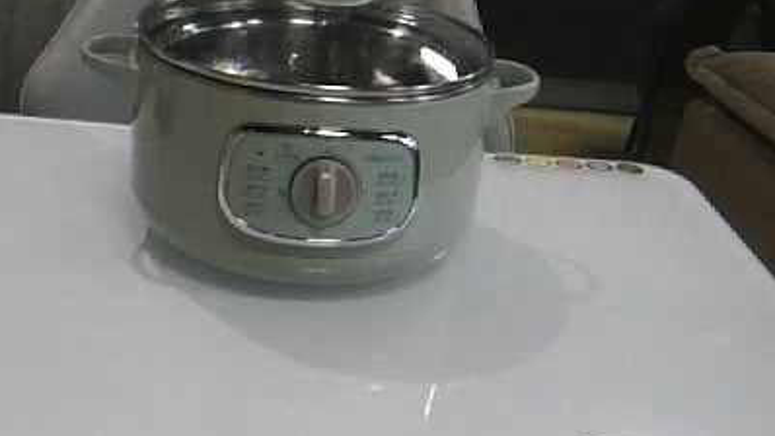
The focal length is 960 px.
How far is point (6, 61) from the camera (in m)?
1.415
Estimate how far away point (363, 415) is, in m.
0.524
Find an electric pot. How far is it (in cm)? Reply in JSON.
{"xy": [316, 109], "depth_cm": 55.2}
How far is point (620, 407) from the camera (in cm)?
55.6
